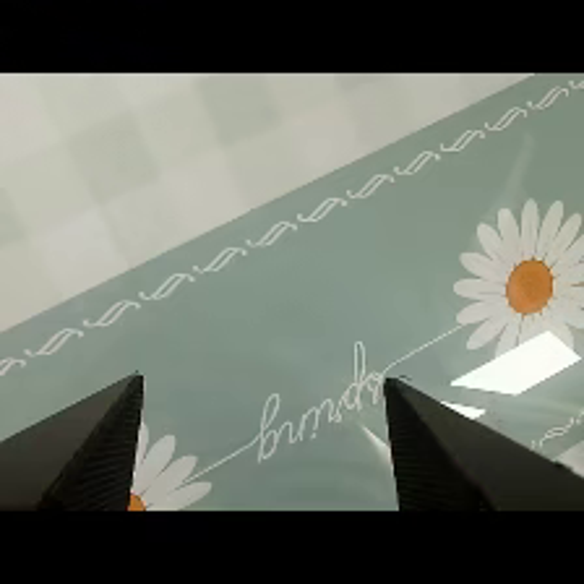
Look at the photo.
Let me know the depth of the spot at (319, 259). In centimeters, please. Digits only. 38.7
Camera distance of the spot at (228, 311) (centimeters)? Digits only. 37.5
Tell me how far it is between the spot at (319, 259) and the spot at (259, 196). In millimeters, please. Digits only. 54
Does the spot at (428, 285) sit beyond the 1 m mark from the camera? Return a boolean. False
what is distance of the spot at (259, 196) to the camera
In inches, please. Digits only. 14.6
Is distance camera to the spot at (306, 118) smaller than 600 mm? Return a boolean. True
